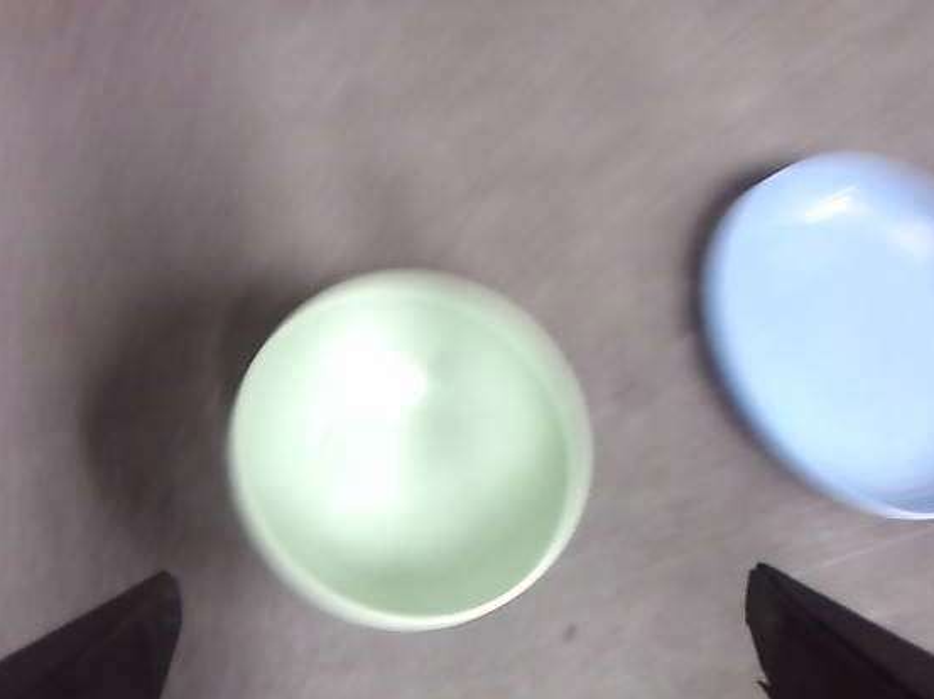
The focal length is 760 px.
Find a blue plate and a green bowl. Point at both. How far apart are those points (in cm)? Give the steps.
Blue plate: at (850, 286), depth ≈ 43.0 cm
Green bowl: at (411, 446), depth ≈ 34.3 cm
Gap in the image plane ≈ 25.4 cm
Depth gap = 43.0 - 34.3 = 8.7 cm
Distance = √(gap in the image plane² + depth gap²) = √(25.4² + 8.7²) = 26.8 cm
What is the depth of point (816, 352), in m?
0.41
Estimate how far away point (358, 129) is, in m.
0.39
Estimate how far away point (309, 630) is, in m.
0.32
